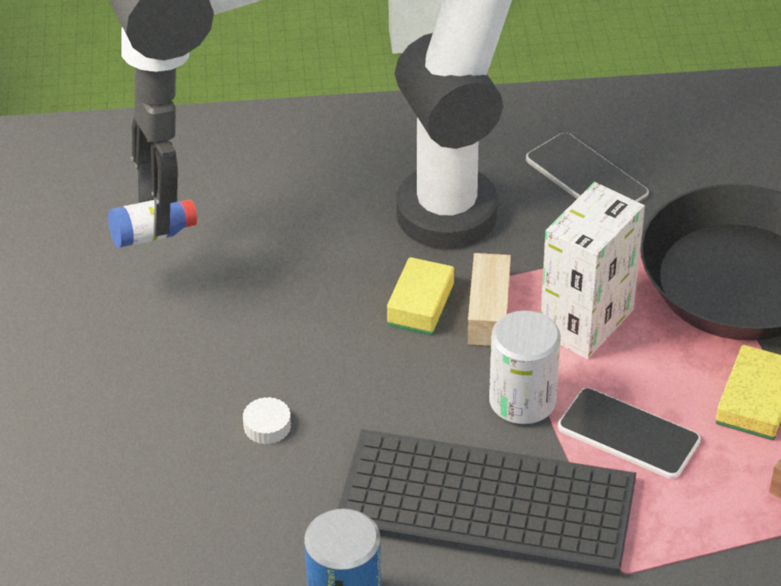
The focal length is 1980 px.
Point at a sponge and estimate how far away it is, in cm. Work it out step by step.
Pixel: (420, 296)
Opposite edges: (396, 286), (444, 306)
Span in pixels = √((444 - 396)² + (306 - 286)²) = 52 px
True span ≈ 6.1 cm
Distance = focal length · true span / span in pixels = 1980 · 6.1 / 52 = 232.3 cm
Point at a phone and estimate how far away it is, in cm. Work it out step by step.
Pixel: (629, 433)
Opposite edges: (569, 406), (689, 458)
Span in pixels = √((689 - 569)² + (458 - 406)²) = 131 px
True span ≈ 14.5 cm
Distance = focal length · true span / span in pixels = 1980 · 14.5 / 131 = 219.2 cm
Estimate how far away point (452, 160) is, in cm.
230.0
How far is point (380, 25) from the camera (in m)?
3.742
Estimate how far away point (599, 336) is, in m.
2.235
